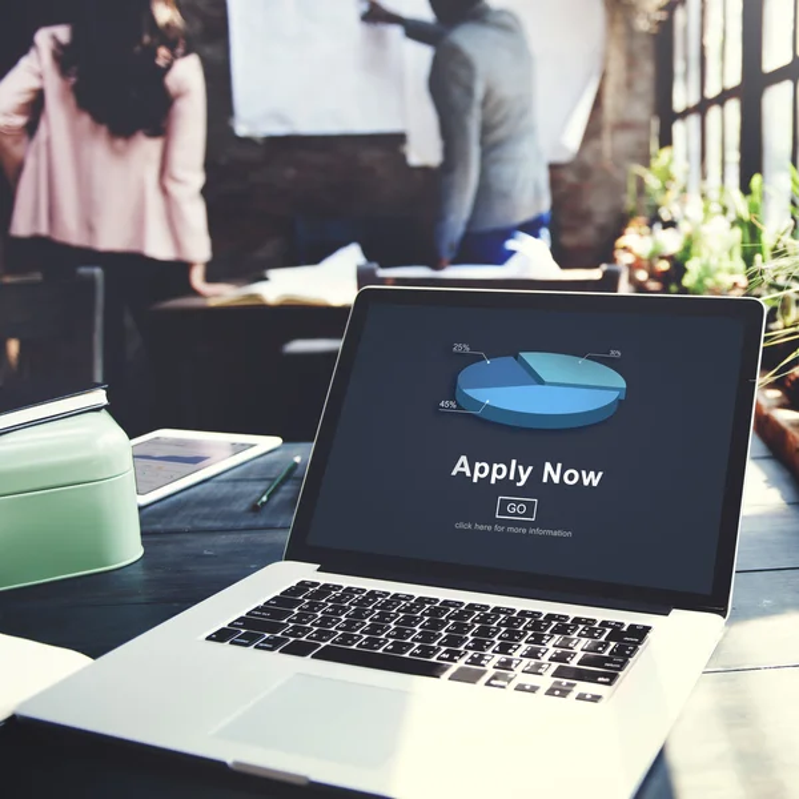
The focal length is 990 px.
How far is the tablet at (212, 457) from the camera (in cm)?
125.0
